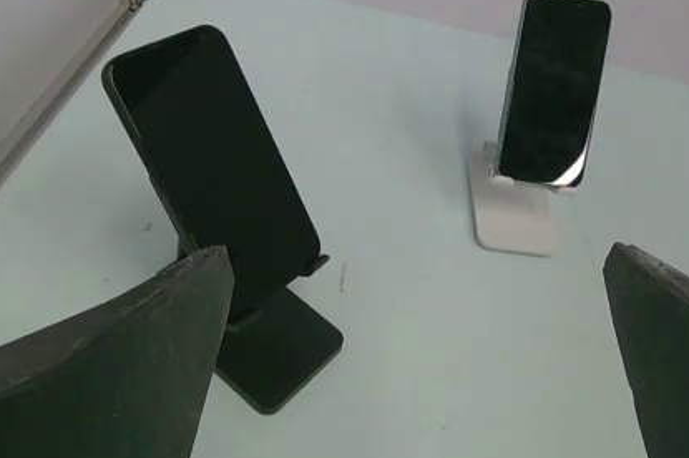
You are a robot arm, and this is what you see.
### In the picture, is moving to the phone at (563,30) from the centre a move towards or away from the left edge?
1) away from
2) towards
1

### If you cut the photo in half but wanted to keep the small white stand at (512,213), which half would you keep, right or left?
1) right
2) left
1

